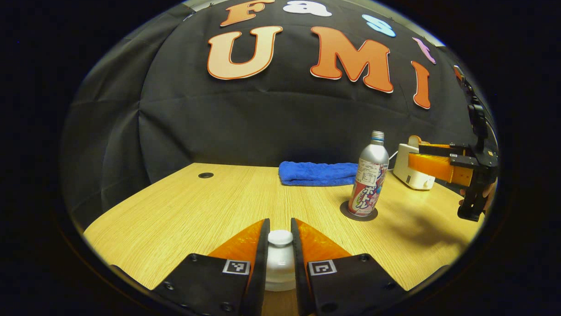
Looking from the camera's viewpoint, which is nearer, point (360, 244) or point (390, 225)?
point (360, 244)

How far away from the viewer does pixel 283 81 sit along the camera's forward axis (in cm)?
46.0

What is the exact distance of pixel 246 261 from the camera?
0.066 metres

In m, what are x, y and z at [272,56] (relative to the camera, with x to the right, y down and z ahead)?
(-0.027, -0.423, 0.418)

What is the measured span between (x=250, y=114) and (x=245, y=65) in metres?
0.221

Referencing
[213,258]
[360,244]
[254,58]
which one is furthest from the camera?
[254,58]

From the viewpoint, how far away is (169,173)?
1.786ft

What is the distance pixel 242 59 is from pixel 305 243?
0.614 m

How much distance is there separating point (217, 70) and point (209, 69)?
0.129ft

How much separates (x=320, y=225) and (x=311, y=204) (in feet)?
0.271

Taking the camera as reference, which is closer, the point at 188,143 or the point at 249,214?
the point at 249,214

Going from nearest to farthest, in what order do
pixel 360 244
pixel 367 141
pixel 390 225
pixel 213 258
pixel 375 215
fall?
pixel 213 258, pixel 360 244, pixel 390 225, pixel 375 215, pixel 367 141

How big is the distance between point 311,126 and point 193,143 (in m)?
0.473

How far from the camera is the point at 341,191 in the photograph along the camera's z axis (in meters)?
0.388

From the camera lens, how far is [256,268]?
2.52 inches

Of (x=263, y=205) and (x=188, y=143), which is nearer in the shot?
(x=263, y=205)

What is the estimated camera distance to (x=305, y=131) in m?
0.527

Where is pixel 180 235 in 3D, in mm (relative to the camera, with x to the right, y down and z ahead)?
(-167, 146, 168)

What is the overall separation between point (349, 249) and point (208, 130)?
1.940 ft

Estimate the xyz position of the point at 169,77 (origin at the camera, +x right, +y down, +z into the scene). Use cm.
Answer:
(-47.0, -39.8, 39.6)

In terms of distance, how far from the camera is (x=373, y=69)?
0.382m

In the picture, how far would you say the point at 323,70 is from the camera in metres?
0.431

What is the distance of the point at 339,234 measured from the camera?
0.208 m
